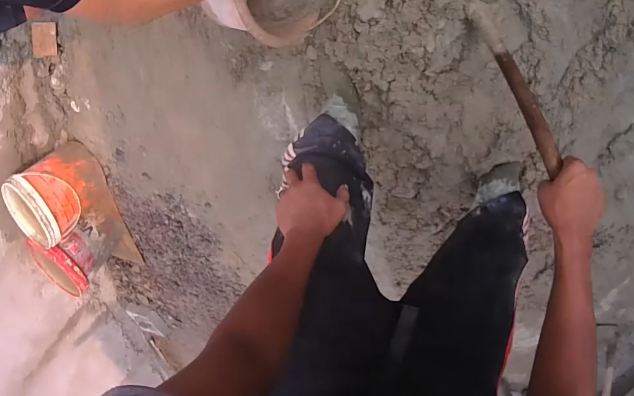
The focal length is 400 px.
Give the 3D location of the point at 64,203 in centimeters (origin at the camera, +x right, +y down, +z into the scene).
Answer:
(-88.9, 5.2, 121.1)

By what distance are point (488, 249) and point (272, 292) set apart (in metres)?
0.428

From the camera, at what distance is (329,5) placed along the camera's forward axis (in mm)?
821

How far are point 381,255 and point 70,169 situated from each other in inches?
43.85

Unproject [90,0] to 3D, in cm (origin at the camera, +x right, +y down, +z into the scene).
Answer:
(-31.4, -25.9, 43.3)

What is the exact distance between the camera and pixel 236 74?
3.220 feet

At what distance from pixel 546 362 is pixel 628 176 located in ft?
2.647

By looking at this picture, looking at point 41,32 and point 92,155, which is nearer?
point 41,32

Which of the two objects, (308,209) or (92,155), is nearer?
(308,209)

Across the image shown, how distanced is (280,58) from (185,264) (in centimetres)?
103.9

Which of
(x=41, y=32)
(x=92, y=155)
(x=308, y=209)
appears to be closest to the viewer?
(x=308, y=209)

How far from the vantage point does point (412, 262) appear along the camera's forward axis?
121.1 cm

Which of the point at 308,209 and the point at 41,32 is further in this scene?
the point at 41,32

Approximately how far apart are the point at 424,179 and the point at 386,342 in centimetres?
56.5

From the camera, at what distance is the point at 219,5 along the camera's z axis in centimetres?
74.2

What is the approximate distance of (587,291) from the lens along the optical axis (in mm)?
372

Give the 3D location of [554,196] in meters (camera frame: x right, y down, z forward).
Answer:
(0.287, 0.009, 0.422)

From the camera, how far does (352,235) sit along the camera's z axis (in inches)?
25.99

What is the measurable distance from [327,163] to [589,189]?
1.419 ft

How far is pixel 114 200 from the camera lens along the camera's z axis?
1.467m

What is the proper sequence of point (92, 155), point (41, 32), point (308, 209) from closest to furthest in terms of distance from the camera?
point (308, 209) → point (41, 32) → point (92, 155)

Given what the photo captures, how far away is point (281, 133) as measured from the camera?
108.8 cm

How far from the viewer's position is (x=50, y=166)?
1.194 meters
